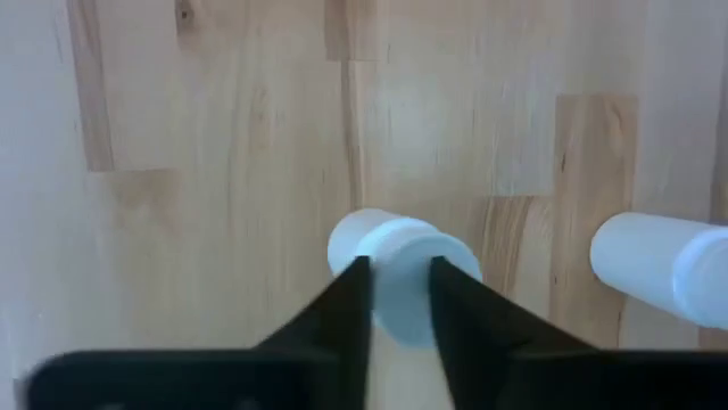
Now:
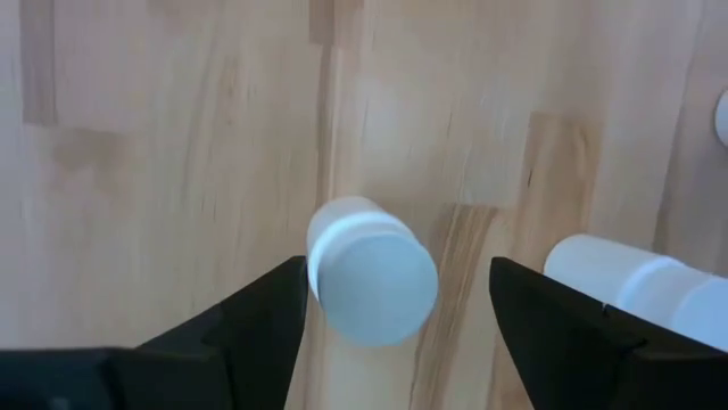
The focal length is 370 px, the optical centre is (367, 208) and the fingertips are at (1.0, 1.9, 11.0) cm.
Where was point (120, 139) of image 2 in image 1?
[169, 174]
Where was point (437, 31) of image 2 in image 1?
[450, 30]
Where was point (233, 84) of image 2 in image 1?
[263, 110]
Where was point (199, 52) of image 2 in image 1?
[229, 85]
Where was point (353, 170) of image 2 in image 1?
[383, 176]
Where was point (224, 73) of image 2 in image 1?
[254, 99]
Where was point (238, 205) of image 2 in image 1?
[278, 222]
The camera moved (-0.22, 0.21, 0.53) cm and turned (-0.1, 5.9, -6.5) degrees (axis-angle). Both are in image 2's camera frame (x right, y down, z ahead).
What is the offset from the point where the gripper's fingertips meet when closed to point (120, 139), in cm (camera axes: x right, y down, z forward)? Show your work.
Same point in image 1: (169, 174)
Lens distortion: small
With the camera's turn undone = (169, 174) rotated by (0.1, -5.9, 6.5) degrees = (123, 145)
Shift in y = 145 - 139 = 6 px, too small to triangulate
Depth by eye ≈ 15.3 cm
Right of the camera ≈ -10.4 cm
Down from the camera ≈ -2.9 cm
Offset = (right, down, depth) - fingertips = (-10.4, -2.9, 15.3) - (1.0, 1.9, 11.0) = (-11.4, -4.8, 4.3) cm
Would the fingertips close on that exact spot? no
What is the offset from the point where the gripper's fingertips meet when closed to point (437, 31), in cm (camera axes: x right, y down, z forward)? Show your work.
Same point in image 1: (450, 30)
Lens distortion: small
With the camera's turn undone = (450, 30) rotated by (0.1, -5.9, 6.5) degrees = (430, 41)
Shift in y = 41 - 31 = 10 px
Pixels from centre = 41 - 208 = -167 px
Depth = (focal length * move down - pixels from centre * move ahead) / shift = (370 * 0.21 - (-167) * 0.53) / 10 = (77.7 - (-88.51)) / 10 = 166.21 / 10 = 16.6 cm
Right of the camera = (x - centre x) * depth / focal length = (437 - 367) * 16.6 / 370 = 3.1 cm
Down from the camera = (y - centre y) * depth / focal length = (31 - 208) * 16.6 / 370 = -7.9 cm
Offset = (right, down, depth) - fingertips = (3.1, -7.9, 16.6) - (1.0, 1.9, 11.0) = (2.1, -9.8, 5.6) cm
Would the fingertips close on that exact spot? no
